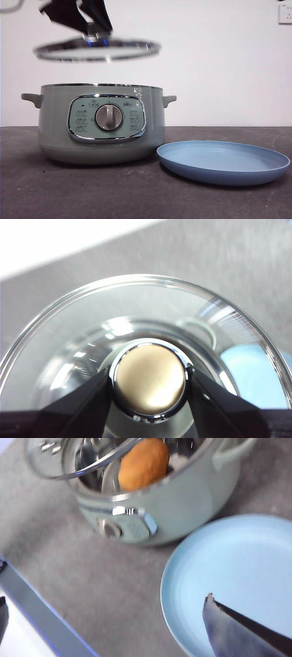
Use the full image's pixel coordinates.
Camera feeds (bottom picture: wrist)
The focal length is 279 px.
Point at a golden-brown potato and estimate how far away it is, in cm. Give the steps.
Location: (145, 463)
Opposite edges: (119, 481), (167, 449)
Size in pixels = √((167 − 119)² + (481 − 449)²) = 58 px
True size ≈ 8.4 cm
Distance from the camera = focal length × true size / size in pixels = 279 × 8.4 / 58 = 40.4 cm
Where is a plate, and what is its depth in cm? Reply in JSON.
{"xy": [239, 581], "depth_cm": 35.6}
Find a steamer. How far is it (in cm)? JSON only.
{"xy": [176, 494], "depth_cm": 33.5}
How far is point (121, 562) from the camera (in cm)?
45.7
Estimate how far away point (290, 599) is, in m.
0.323
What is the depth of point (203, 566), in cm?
38.6
